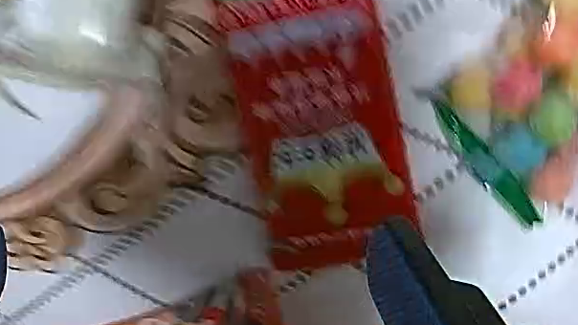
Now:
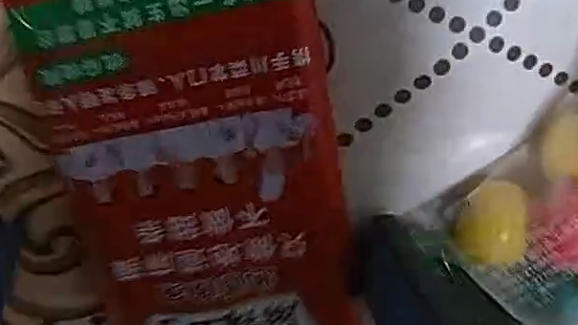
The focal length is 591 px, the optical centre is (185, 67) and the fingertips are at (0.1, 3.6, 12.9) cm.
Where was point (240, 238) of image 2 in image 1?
[331, 89]
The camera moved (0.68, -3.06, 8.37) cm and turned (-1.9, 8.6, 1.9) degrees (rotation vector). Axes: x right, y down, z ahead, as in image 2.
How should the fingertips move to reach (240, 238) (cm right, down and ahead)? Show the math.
Same point in image 1: (331, 89)
Lens distortion: small
Corrected for the turn = (331, 89) rotated by (1.9, -8.6, -1.9) degrees = (240, 66)
Shift in y = 66 − 238 = -172 px
Pixels from centre = 66 − 67 = -1 px
Depth = (focal length × move down − pixels from centre × move ahead) ÷ shift = (591 × (-3.06) − (-1) × 8.37) ÷ (-172) = (-1808.46 − (-8.37)) ÷ (-172) = -1800.09 ÷ (-172) = 10.5 cm
Right of the camera = (x − centre x) × depth ÷ focal length = (240 − 185) × 10.5 ÷ 591 = 1.0 cm
Down from the camera = (y − centre y) × depth ÷ focal length = (238 − 67) × 10.5 ÷ 591 = 3.0 cm
From the fingertips = (right, down, depth) − fingertips = (1.0, 3.0, 10.5) − (0.1, 3.6, 12.9) = (0.9, -0.6, -2.4) cm
Between the fingers? maybe
